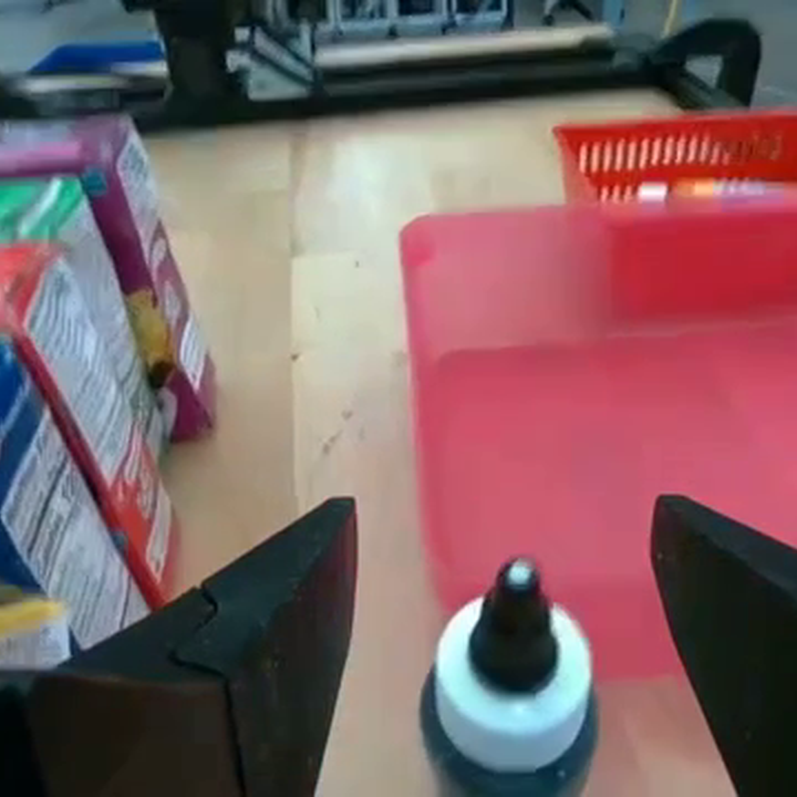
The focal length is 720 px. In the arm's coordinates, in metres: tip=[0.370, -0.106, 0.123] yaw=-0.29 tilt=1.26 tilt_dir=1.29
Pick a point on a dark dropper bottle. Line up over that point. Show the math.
Dark dropper bottle: at (512, 685)
Spot straight below the gripper: (498, 598)
Gap right in the picture ≈ 0.001 m
Gap up in the picture ≈ -0.011 m
Picture right, in the arm's axes = (cos(yaw), sin(yaw)) = (cos(-0.29), sin(-0.29)) = (0.958, -0.286)
Picture up, in the arm's axes = (-sin(yaw), cos(yaw)) = (0.286, 0.958)
Move = gap right · picture right + gap up · picture up = 0.001 · (0.958, -0.286) + (-0.011) · (0.286, 0.958) = (-0.002, -0.011) m
New position = tip + move = (0.370, -0.106) + (-0.002, -0.011) = (0.368, -0.117) m
Distance to move = √((-0.002)² + (-0.011)²) = 0.011 m
Lined up before moving (within 0.02 m)? 0.011 < 0.02, so yes
